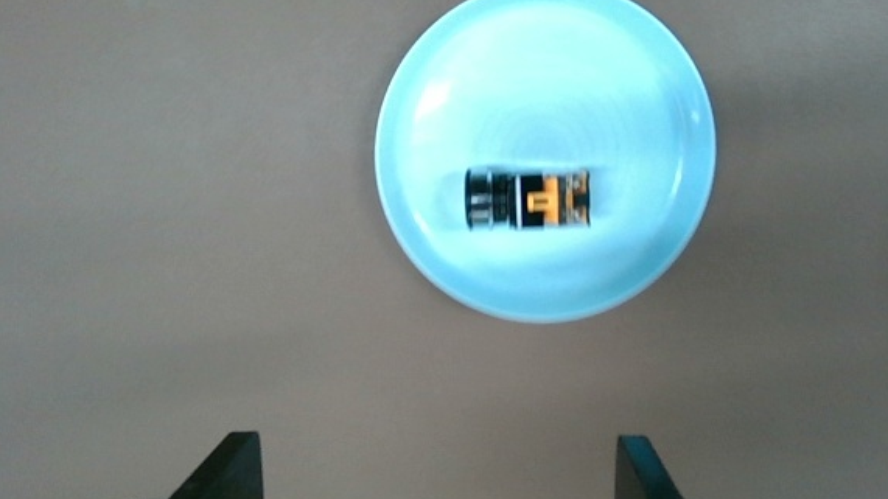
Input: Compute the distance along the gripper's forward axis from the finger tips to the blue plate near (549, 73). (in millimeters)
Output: Still 181 millimeters.
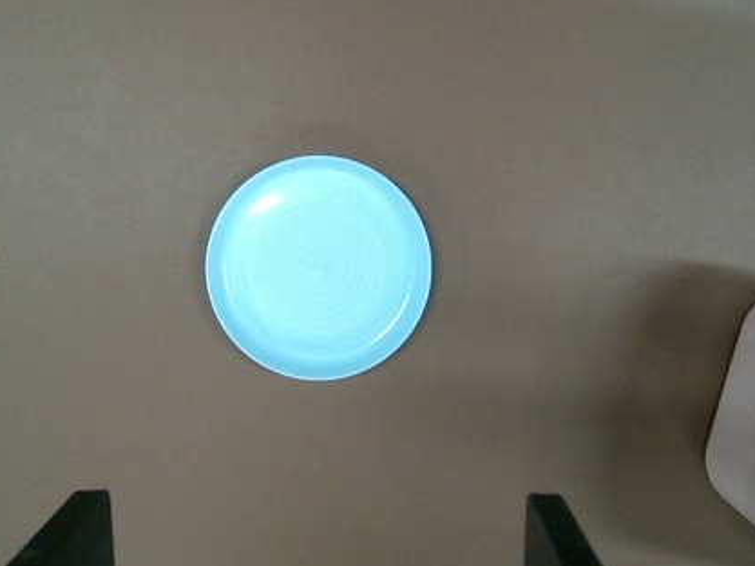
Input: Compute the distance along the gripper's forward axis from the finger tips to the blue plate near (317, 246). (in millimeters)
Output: Still 430 millimeters.
